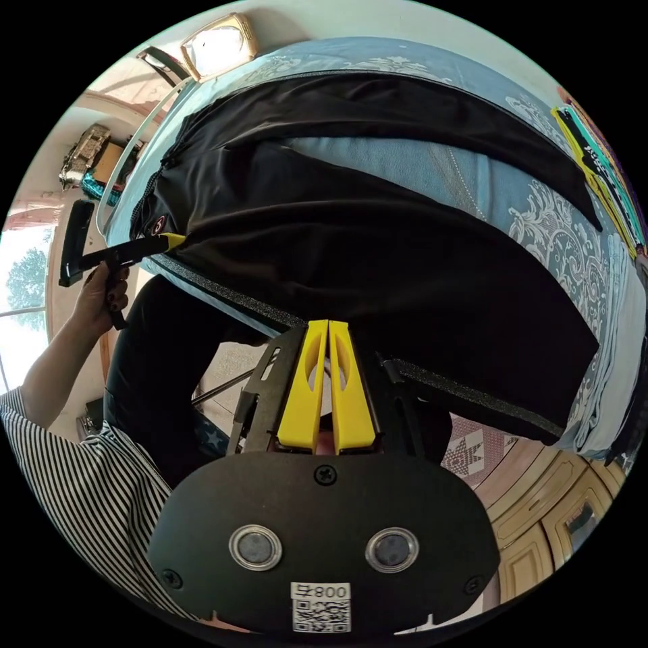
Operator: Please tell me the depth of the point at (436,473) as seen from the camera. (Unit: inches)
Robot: Around 1.7 in.
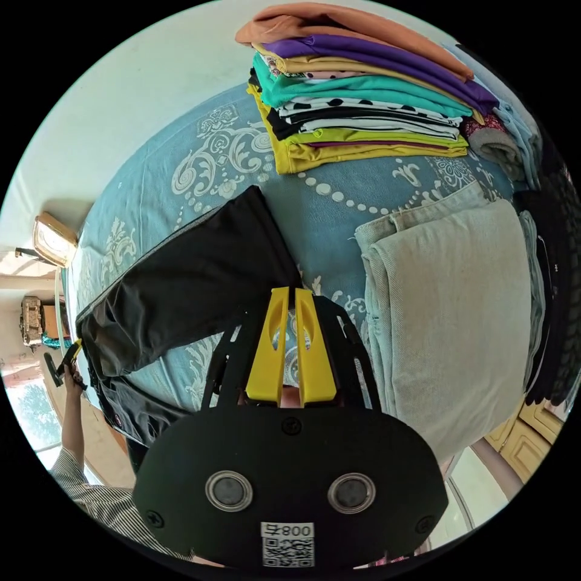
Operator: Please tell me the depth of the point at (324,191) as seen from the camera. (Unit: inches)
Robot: Around 8.5 in.
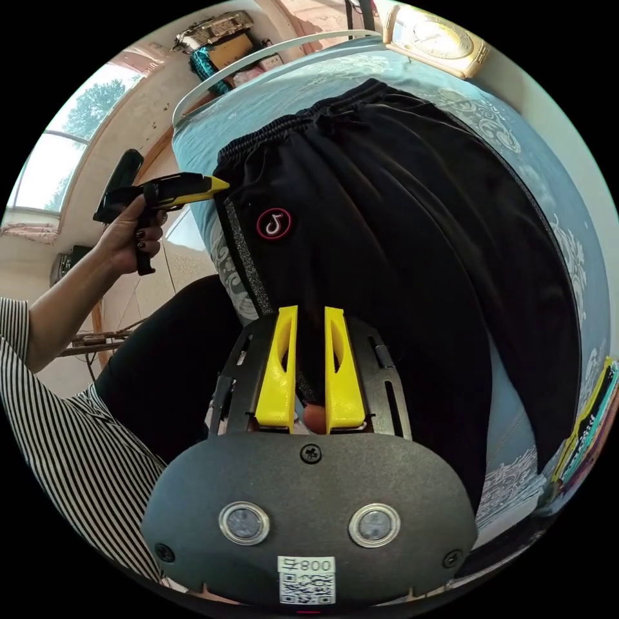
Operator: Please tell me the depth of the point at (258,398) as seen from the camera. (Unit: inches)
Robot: Around 2.6 in.
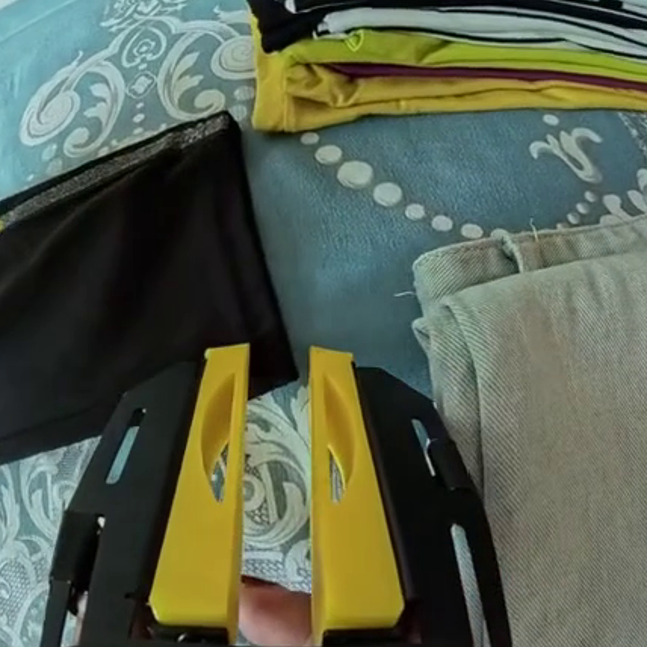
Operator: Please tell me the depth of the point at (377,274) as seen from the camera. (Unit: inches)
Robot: Around 8.9 in.
